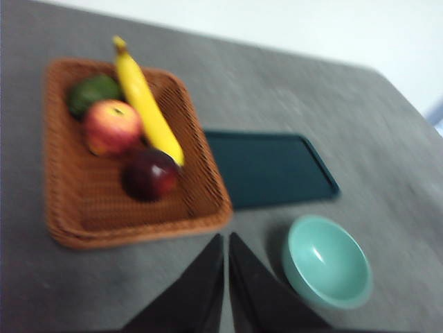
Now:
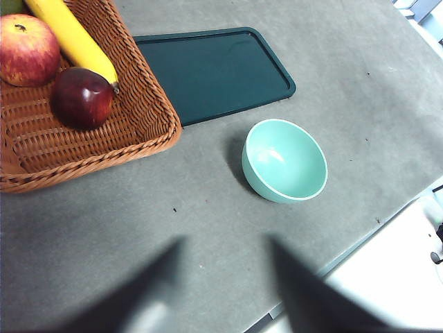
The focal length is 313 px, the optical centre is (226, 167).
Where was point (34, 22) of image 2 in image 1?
[127, 108]
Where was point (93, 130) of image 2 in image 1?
[153, 203]
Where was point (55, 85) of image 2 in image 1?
[130, 160]
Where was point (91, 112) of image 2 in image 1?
[154, 187]
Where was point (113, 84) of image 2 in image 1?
[179, 166]
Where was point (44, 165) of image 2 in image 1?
[101, 226]
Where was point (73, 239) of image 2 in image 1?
[111, 305]
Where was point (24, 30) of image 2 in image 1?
[118, 113]
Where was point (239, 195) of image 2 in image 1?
hidden
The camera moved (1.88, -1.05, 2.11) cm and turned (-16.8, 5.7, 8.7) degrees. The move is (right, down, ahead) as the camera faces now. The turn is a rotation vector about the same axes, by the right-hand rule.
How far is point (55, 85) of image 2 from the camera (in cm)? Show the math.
Same point in image 1: (130, 160)
Lens distortion: small
Without the rotation = (130, 160) rotated by (16.8, -5.7, -8.7) degrees = (82, 82)
Parallax in x = 82 - 55 = 27 px
Pixels from centre = 82 - 226 = -144 px
Depth = (focal length · move right - pixels from centre · move ahead) / parallax = (313 · 1.88 - (-144) · 2.11) / 27 = (588.44 - (-303.84)) / 27 = 892.28 / 27 = 33.0 cm
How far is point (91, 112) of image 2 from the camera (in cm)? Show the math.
Same point in image 1: (154, 187)
Lens distortion: small
Without the rotation = (154, 187) rotated by (16.8, -5.7, -8.7) degrees = (115, 107)
Parallax in x = 115 - 91 = 24 px
Pixels from centre = 115 - 226 = -111 px
Depth = (focal length · move right - pixels from centre · move ahead) / parallax = (313 · 1.88 - (-111) · 2.11) / 24 = (588.44 - (-234.21)) / 24 = 822.65 / 24 = 34.3 cm
